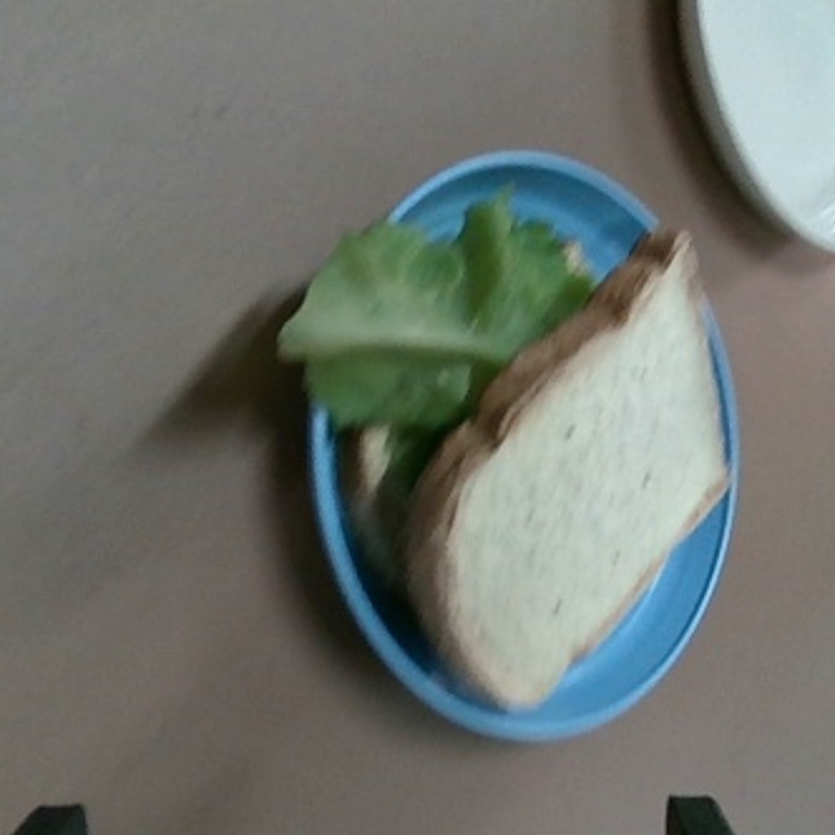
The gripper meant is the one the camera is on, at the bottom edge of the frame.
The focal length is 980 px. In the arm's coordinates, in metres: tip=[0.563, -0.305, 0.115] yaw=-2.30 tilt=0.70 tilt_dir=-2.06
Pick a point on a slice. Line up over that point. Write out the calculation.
Slice: at (552, 506)
Where the gripper would land: (109, 709)
Error right in the image ≈ 0.121 m
Error up in the image ≈ 0.053 m
Image right, in the arm's axes = (cos(yaw), sin(yaw)) = (cos(-2.30), sin(-2.30)) = (-0.666, -0.746)
Image up, in the arm's axes = (-sin(yaw), cos(yaw)) = (0.746, -0.666)
Move = error right × image right + error up × image up = 0.121 × (-0.666, -0.746) + 0.053 × (0.746, -0.666) = (-0.041, -0.126) m
New position = tip + move = (0.563, -0.305) + (-0.041, -0.126) = (0.522, -0.431) m
Length of the move = √((-0.041)² + (-0.126)²) = 0.133 m
Lined up before the move (within 0.02 m)? 0.133 ≥ 0.02, so no
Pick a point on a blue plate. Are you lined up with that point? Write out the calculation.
Blue plate: at (564, 192)
Where the gripper would land: (109, 709)
Error right in the image ≈ 0.164 m
Error up in the image ≈ 0.171 m
Image right, in the arm's axes = (cos(yaw), sin(yaw)) = (cos(-2.30), sin(-2.30)) = (-0.666, -0.746)
Image up, in the arm's axes = (-sin(yaw), cos(yaw)) = (0.746, -0.666)
Move = error right × image right + error up × image up = 0.164 × (-0.666, -0.746) + 0.171 × (0.746, -0.666) = (0.018, -0.236) m
New position = tip + move = (0.563, -0.305) + (0.018, -0.236) = (0.581, -0.541) m
Length of the move = √(0.018² + (-0.236)²) = 0.237 m
Lined up (within 0.02 m)? 0.237 ≥ 0.02, so no
